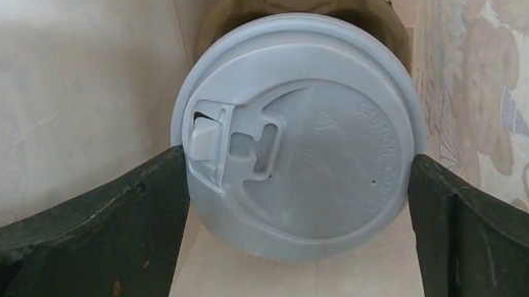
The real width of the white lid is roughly 3.0 inches.
